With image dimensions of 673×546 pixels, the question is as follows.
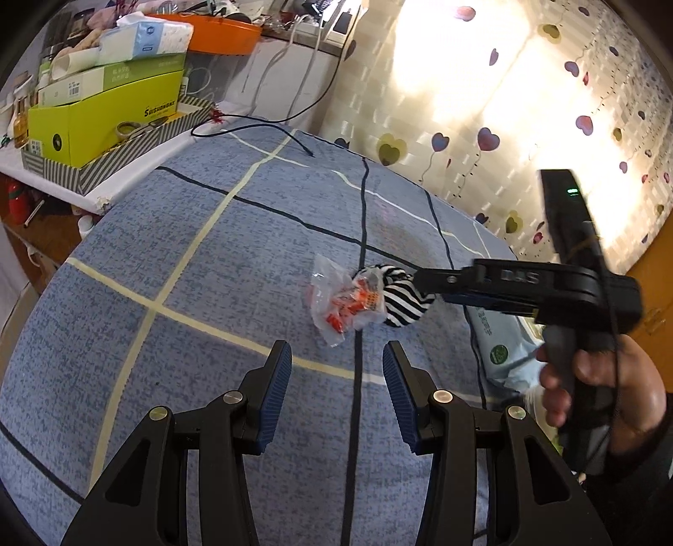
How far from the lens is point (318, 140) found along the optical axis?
47.7cm

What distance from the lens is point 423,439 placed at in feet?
0.21

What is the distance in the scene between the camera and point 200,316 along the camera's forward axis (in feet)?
0.56

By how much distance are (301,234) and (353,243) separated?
0.204ft

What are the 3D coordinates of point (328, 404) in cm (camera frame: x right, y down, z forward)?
(-0.4, 8.8, 17.1)

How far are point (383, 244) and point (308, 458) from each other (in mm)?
258

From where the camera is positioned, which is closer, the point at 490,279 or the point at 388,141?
the point at 490,279

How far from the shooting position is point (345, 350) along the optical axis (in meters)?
0.21

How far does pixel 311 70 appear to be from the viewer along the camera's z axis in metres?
0.46

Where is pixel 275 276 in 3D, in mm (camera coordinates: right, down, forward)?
(-52, -5, 224)

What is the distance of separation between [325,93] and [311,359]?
537 mm

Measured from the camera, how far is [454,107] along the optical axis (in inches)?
17.52

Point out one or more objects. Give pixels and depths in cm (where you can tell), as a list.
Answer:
- blue checked bedspread (189,294): 17.6 cm
- lime-green box (105,122)

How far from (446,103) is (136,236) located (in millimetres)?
615

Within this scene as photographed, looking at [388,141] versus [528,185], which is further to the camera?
[528,185]

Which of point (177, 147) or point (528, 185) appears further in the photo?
point (528, 185)

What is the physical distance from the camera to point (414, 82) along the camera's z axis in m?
0.41

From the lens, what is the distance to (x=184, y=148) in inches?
11.15
